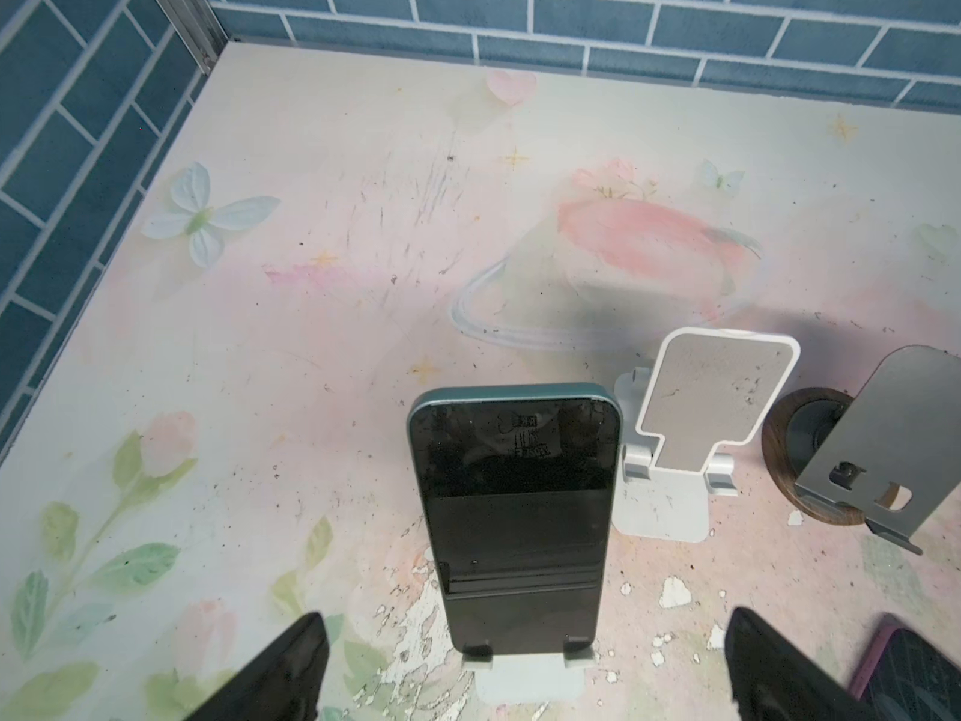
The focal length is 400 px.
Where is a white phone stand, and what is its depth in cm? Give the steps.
Pixel: (527, 678)
Edge pixels: (475, 680), (584, 674)
Size in the image = sqrt((584 - 475)^2 + (680 - 674)^2) = 109 px
Actual size: about 6.5 cm
Distance = focal length * actual size / size in the image = 400 * 6.5 / 109 = 23.9 cm
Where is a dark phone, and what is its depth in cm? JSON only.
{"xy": [513, 518], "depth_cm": 15.1}
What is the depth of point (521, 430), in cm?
13.0
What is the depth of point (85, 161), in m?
0.374
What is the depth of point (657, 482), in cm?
27.5
